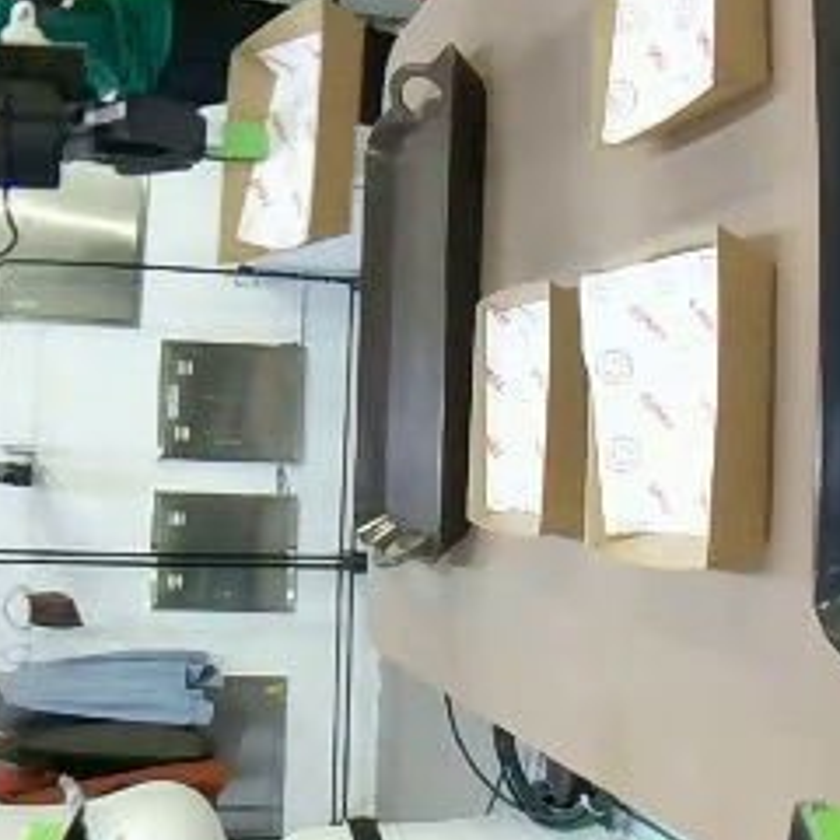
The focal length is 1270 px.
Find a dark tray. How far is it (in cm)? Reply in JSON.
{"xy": [404, 327], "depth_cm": 109.0}
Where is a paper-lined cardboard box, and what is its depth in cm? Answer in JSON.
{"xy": [530, 379], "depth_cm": 74.6}
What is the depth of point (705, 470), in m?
0.528
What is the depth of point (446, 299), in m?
0.907
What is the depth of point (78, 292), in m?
4.085
